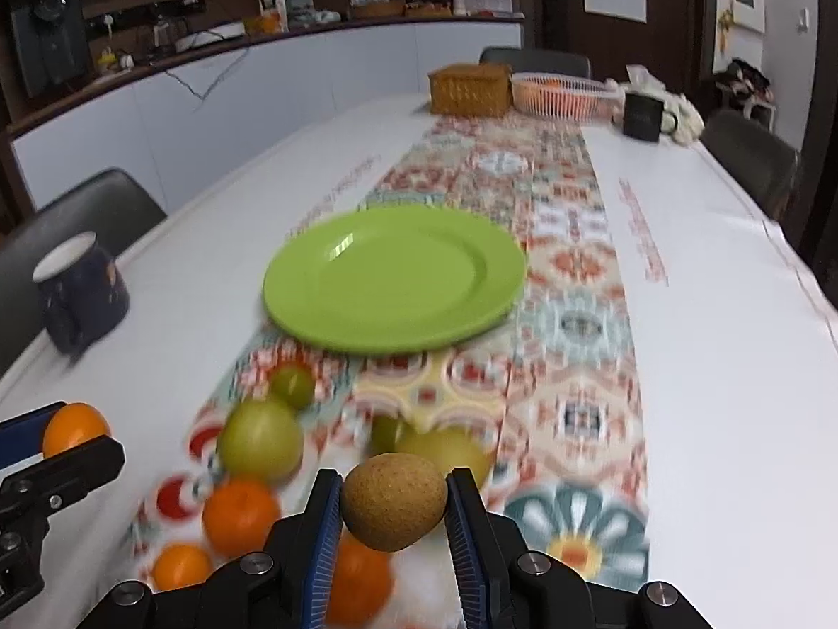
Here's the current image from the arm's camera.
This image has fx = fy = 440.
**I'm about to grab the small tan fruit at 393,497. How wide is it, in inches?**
Best guess: 1.1 in.

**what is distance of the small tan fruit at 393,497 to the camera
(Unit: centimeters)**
Roughly 10.5 cm from the viewpoint.

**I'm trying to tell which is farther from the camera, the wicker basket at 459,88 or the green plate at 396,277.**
The farther one is the wicker basket.

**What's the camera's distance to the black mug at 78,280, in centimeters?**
That's 31.3 cm.

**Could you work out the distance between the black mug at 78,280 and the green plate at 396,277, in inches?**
Around 11.5 in, point to point.

